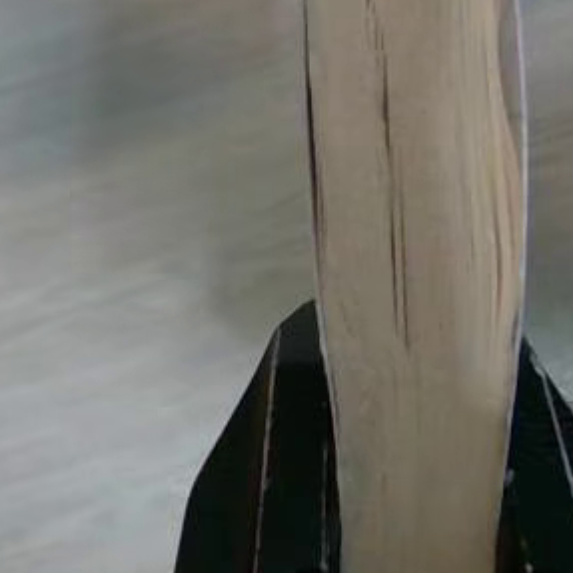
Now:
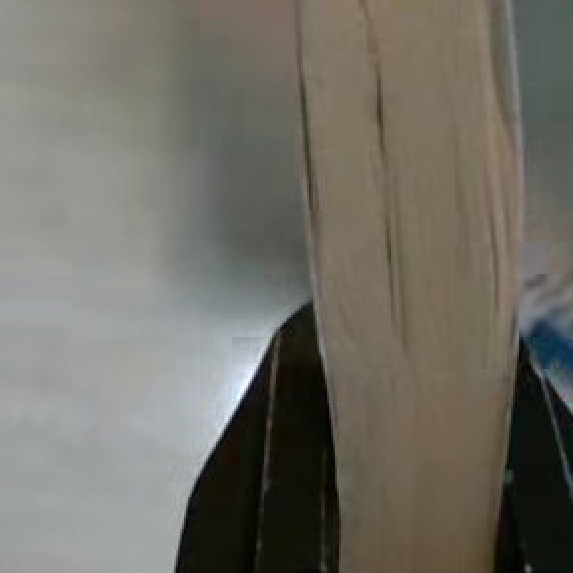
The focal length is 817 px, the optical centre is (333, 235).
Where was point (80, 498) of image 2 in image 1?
out of view
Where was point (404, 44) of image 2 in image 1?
moved
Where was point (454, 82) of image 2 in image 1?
moved
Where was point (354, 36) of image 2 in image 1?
moved
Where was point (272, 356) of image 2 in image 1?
on the gripper
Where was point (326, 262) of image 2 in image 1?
moved
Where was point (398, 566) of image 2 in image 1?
moved
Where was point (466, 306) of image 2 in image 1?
moved
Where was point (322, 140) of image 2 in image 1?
moved
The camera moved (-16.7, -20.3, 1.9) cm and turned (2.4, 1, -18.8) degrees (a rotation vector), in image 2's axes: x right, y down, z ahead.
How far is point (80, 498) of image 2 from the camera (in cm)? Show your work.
In image 1: out of view, so can't triangulate
Depth: about 61.8 cm
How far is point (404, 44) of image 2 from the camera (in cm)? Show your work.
In image 1: it moved, so can't triangulate
Depth: about 6.7 cm
